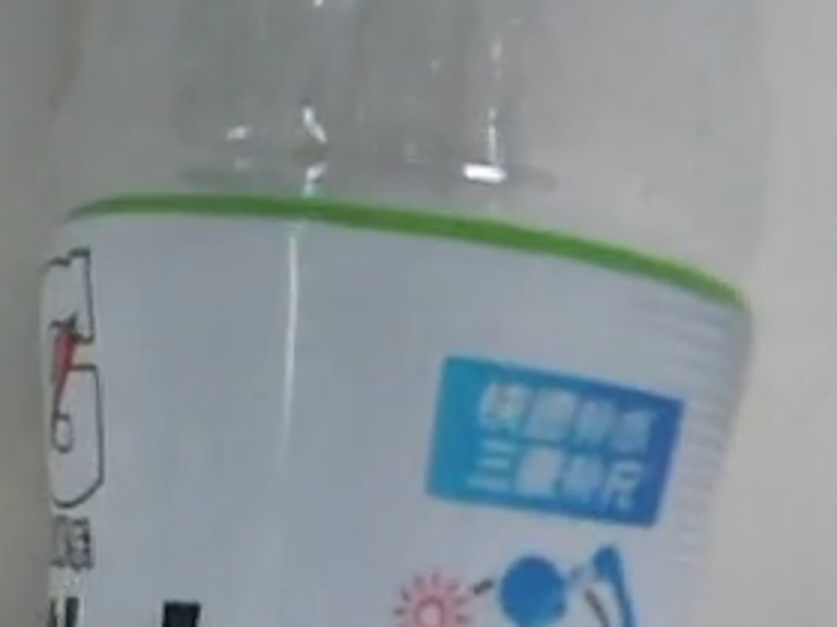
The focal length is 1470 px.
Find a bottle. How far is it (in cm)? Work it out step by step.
Position in the image: (412, 127)
Edge pixels: (55, 544), (688, 604)
Size in the image = √((688 − 55)² + (604 − 544)²) = 636 px
Actual size ≈ 5.7 cm
Distance from the camera = focal length × actual size ÷ size in the image = 1470 × 5.7 ÷ 636 = 13.2 cm
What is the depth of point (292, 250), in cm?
11.9
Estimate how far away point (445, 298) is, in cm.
11.7
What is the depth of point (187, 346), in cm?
12.1
